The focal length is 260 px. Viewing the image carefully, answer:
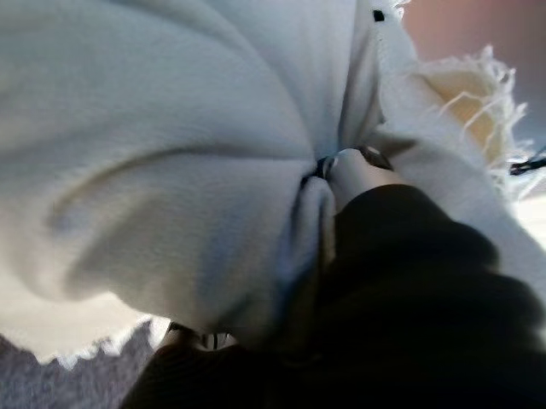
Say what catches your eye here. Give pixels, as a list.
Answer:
- cloth (171, 161)

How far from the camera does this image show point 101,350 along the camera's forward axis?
0.32 m
